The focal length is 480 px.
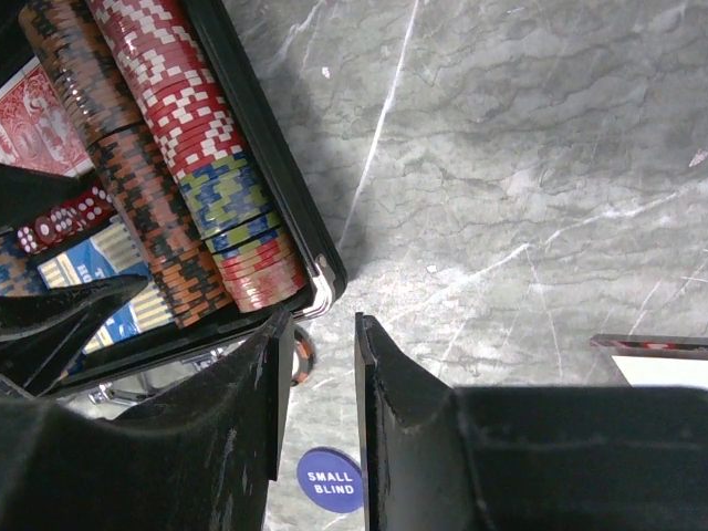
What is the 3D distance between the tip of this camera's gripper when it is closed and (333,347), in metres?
0.13

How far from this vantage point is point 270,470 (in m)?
0.11

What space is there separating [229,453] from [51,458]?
4.1 centimetres

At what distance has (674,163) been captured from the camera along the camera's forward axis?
19.3 cm

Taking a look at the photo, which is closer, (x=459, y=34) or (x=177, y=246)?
(x=459, y=34)

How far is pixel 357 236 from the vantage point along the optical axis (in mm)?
250

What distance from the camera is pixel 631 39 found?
18.4 cm

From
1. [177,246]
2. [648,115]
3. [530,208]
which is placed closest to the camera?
[648,115]

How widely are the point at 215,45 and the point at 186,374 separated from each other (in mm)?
216

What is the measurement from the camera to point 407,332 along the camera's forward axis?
0.849ft

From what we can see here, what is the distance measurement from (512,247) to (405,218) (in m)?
0.05

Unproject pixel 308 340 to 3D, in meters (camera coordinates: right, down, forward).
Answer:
(-0.027, 0.044, 0.283)

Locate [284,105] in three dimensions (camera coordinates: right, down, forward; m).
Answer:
(-0.035, -0.081, 0.241)

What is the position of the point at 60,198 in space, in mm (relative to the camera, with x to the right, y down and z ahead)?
(-167, -38, 267)

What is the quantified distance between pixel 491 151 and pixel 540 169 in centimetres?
2.2

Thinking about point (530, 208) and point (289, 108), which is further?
point (289, 108)

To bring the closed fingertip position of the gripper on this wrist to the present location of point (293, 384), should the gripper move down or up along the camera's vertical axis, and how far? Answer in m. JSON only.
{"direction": "down", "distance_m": 0.053}

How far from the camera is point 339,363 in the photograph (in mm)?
281

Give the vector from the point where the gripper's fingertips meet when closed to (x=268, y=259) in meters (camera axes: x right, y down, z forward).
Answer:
(-0.031, -0.021, 0.074)

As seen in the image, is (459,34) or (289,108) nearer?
(459,34)

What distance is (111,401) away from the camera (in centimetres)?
32.3

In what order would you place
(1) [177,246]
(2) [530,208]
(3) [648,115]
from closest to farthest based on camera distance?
1. (3) [648,115]
2. (2) [530,208]
3. (1) [177,246]

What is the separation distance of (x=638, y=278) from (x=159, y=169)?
0.23m

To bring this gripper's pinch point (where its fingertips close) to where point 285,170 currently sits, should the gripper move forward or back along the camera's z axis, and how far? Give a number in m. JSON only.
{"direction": "forward", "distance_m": 0.077}

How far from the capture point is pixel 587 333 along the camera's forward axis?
22.6cm

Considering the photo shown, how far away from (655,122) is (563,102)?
35 millimetres

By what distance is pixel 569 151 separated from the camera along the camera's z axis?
0.669 ft
